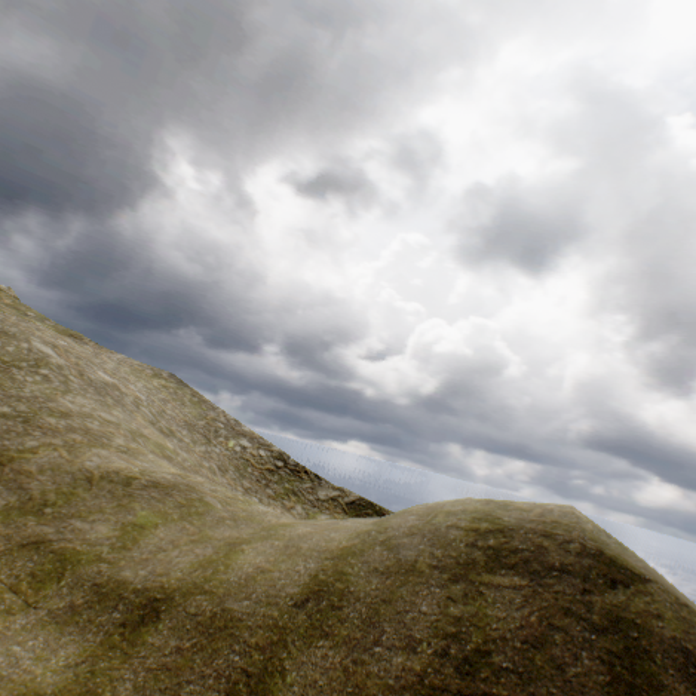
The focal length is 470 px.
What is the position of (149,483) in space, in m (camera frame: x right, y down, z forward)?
(-7.12, 4.80, 16.55)

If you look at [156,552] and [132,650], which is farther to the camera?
[156,552]

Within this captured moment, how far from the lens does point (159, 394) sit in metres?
38.7

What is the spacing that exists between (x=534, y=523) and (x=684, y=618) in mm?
3425

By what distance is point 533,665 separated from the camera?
951cm

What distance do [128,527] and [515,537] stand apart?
10.7 metres

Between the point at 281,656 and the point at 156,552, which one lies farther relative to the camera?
the point at 156,552

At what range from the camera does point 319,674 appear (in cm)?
911

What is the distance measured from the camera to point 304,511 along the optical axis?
35.4 meters

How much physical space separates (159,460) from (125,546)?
861 cm

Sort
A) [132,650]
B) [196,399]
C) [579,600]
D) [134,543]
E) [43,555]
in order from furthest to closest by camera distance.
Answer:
[196,399] → [134,543] → [43,555] → [579,600] → [132,650]

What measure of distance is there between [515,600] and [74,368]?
27.0 m

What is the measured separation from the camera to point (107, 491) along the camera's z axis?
15.2m

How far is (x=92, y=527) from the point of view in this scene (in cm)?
1321

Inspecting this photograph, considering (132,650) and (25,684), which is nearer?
(25,684)

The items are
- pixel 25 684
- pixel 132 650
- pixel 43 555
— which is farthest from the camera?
pixel 43 555

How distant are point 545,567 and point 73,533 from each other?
12134 mm

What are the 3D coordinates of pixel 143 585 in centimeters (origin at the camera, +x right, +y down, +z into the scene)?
(-487, 559, 1111)

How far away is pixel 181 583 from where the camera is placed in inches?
442

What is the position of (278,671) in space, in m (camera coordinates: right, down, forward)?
(-1.35, 6.00, 9.08)

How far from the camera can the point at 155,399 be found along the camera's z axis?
118ft

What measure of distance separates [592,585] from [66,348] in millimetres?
31541

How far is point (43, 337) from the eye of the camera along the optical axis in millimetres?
29727
